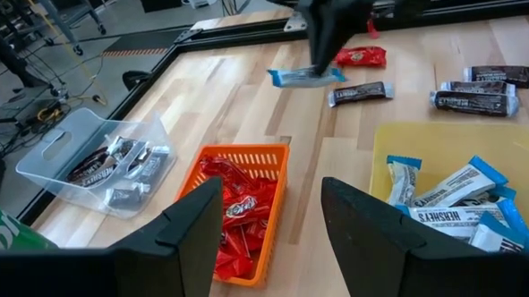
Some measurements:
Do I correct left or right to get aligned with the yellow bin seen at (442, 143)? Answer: right
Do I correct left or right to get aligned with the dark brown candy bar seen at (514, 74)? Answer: right
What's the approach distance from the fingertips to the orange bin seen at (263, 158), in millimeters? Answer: The orange bin seen at (263, 158) is 216 mm ahead.
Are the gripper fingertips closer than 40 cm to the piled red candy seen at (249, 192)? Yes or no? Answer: Yes
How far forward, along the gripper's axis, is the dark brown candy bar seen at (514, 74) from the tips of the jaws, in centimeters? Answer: 26.9 cm forward.
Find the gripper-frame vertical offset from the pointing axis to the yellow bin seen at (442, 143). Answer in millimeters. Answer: For the arm to point straight at the yellow bin seen at (442, 143), its up/down shift in the gripper's frame is 47 mm down.
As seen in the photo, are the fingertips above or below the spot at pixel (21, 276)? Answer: In the photo, the fingertips are above the spot at pixel (21, 276).
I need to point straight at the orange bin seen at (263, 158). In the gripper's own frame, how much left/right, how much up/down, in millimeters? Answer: Aligning the claw with the orange bin seen at (263, 158) in the tool frame takes 9 mm right and 83 mm down.
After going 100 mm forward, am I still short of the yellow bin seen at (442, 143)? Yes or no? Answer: Yes
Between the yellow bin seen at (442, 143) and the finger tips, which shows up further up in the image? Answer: The yellow bin seen at (442, 143) is further up in the image.
